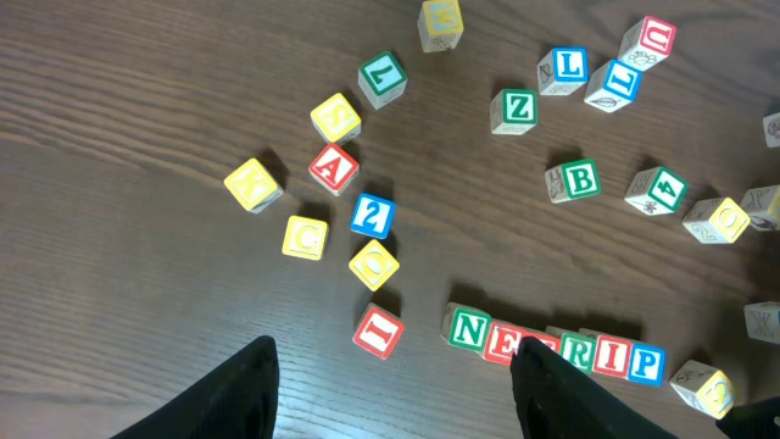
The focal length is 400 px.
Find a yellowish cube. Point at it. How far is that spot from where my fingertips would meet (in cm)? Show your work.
Where the fingertips would meet: pixel (388, 360), depth ~ 9.5 cm
Yellowish cube: pixel (252, 187), depth ~ 30.2 cm
Ahead = object depth - fingertip depth = 30.2 - 9.5 = 20.7 cm
Right of the fingertips ~ -10.6 cm
Down from the fingertips ~ -5.9 cm
Straight-line distance = sqrt(ahead**2 + right**2 + down**2) = sqrt(20.7**2 + (-10.6)**2 + (-5.9)**2) = 24.0 cm
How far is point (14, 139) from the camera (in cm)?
31.7
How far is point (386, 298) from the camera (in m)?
0.336
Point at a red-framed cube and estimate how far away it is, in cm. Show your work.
Pixel: (334, 168)
Opposite edges: (318, 155), (349, 182)
Span in pixels = sqrt((349 - 318)**2 + (182 - 155)**2) = 41 px
Physical span ~ 3.2 cm
Distance from the camera = focal length * physical span / span in pixels = 400 * 3.2 / 41 = 31.2 cm
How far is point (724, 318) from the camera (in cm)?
36.4
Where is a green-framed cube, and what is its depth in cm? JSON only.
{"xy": [380, 73], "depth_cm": 31.9}
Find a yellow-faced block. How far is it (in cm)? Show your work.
Pixel: (374, 266)
Opposite edges: (360, 251), (388, 279)
Span in pixels = sqrt((388 - 360)**2 + (279 - 251)**2) = 40 px
Physical span ~ 3.0 cm
Distance from the camera = focal length * physical span / span in pixels = 400 * 3.0 / 40 = 30.0 cm
